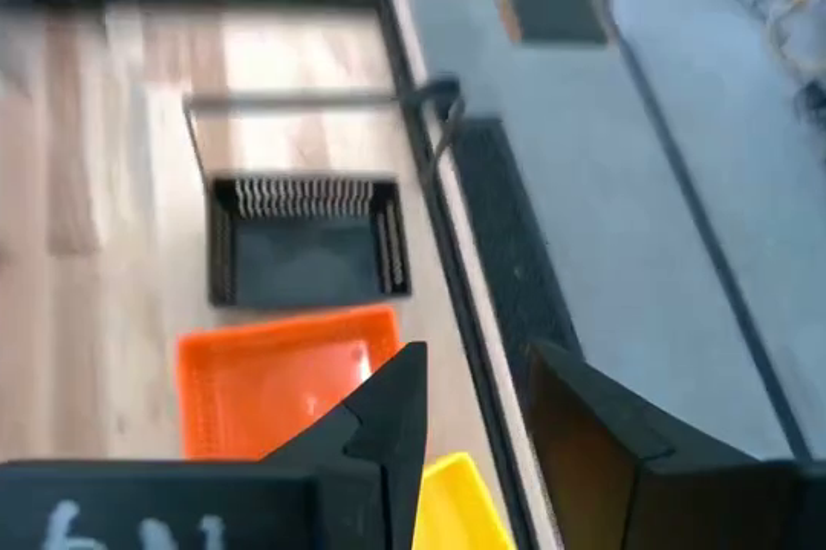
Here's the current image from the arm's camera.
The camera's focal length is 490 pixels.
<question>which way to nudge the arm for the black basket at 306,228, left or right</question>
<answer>That's left.</answer>
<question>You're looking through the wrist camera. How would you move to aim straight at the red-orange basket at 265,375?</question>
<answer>14.5 cm to the left and 15.8 cm down.</answer>
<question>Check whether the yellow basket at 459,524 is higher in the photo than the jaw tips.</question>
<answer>No.</answer>
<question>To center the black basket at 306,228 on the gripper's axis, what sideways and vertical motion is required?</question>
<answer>Move 12.8 cm to the left and 6.4 cm down.</answer>
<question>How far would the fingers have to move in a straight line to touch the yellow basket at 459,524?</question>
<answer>About 32.7 cm from the yellow basket at 459,524.</answer>
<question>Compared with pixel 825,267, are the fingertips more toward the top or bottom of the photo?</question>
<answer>The fingertips are nearer the bottom of the photo than pixel 825,267.</answer>
